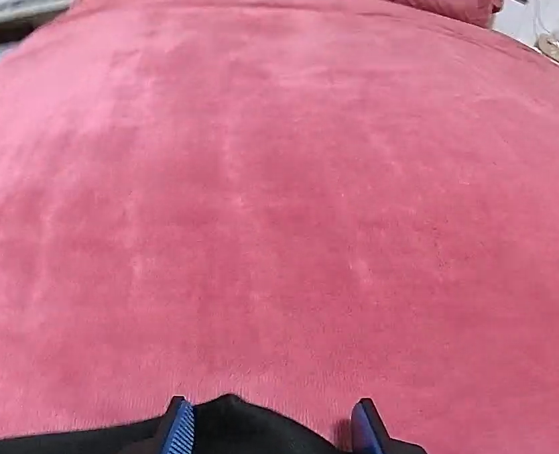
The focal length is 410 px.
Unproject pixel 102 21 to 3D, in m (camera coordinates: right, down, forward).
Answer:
(-0.276, -0.346, 0.567)

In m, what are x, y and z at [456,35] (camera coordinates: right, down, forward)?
(0.449, -0.519, 0.928)

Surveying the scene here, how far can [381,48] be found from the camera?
1.717ft

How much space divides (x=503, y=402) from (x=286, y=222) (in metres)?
0.119

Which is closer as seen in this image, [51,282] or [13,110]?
[51,282]

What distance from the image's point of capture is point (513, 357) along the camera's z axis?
0.143 meters

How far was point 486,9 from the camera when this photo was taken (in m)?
1.550

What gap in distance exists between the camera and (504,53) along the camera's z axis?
91.7 cm

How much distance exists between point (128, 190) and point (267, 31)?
1.314ft

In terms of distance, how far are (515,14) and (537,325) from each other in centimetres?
223.7

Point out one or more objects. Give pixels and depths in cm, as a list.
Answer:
- pink cover [273,197]: 20.2 cm

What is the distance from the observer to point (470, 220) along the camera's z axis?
0.212 metres

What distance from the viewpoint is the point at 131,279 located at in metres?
0.152

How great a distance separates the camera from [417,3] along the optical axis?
1468 mm

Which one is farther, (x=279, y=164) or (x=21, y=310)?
(x=279, y=164)

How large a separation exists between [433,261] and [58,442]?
16.5 centimetres

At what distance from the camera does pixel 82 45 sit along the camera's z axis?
0.437m

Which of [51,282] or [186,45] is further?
[186,45]
